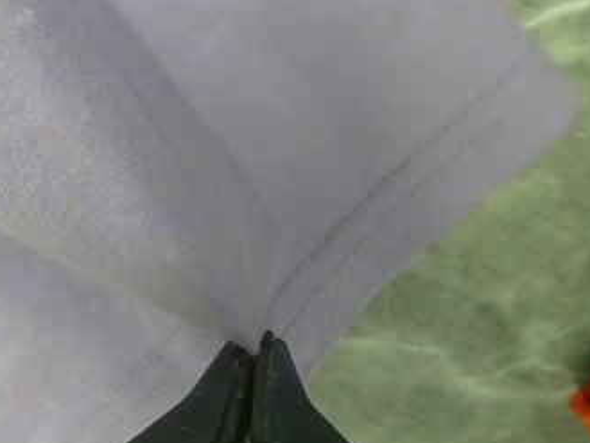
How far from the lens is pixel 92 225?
0.142 m

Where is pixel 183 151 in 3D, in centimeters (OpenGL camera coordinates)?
(-2.3, 1.4, -14.6)

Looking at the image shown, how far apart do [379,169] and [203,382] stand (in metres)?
0.071

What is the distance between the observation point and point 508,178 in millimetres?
175

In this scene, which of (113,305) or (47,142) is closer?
(47,142)

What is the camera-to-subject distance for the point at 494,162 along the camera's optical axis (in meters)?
0.170

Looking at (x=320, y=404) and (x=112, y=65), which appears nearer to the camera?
(x=112, y=65)

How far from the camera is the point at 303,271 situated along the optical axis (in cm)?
16.7

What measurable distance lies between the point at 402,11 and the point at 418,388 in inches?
4.18

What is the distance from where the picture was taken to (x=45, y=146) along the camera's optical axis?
13.5 centimetres

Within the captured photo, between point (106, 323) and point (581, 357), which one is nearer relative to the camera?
point (106, 323)

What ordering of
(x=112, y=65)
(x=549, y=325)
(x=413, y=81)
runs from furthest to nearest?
1. (x=549, y=325)
2. (x=413, y=81)
3. (x=112, y=65)

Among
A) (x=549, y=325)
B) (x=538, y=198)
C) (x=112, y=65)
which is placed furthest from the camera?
(x=549, y=325)

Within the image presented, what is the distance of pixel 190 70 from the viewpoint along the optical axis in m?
0.142

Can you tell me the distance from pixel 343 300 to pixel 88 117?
7.7cm

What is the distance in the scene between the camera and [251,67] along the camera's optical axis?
5.69 inches

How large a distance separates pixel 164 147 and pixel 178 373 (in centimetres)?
5.8

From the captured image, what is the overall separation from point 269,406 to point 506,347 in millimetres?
121

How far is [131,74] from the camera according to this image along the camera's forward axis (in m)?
0.137

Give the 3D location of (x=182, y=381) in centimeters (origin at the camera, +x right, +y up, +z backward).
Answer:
(-2.8, -3.9, -17.0)

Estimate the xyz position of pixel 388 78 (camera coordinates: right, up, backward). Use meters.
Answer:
(0.020, 0.031, -0.153)

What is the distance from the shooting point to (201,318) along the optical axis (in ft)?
0.509
